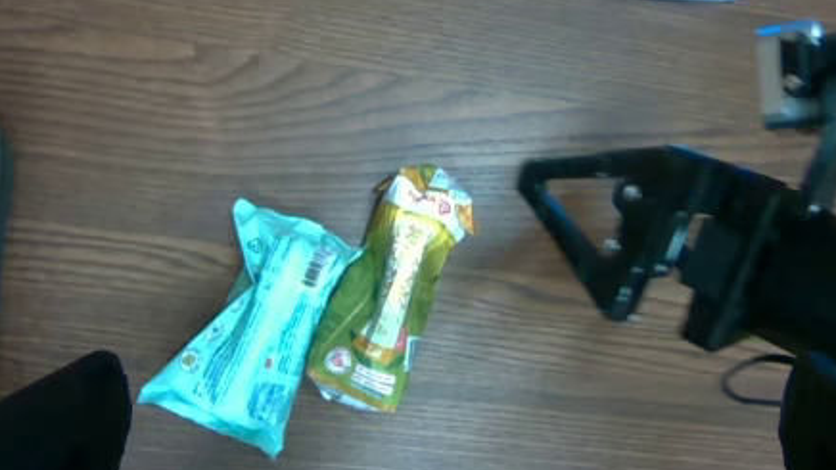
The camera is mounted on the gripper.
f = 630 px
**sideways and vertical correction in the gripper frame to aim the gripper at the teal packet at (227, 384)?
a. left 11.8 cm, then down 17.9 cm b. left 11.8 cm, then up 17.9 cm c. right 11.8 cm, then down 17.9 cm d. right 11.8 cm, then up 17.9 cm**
a

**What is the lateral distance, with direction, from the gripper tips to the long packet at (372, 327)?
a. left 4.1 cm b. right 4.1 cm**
a

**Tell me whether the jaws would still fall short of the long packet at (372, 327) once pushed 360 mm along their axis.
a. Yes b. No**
b

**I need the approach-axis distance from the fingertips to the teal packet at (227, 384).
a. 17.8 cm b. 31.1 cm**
a

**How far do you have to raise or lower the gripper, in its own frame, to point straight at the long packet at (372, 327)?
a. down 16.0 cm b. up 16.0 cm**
a

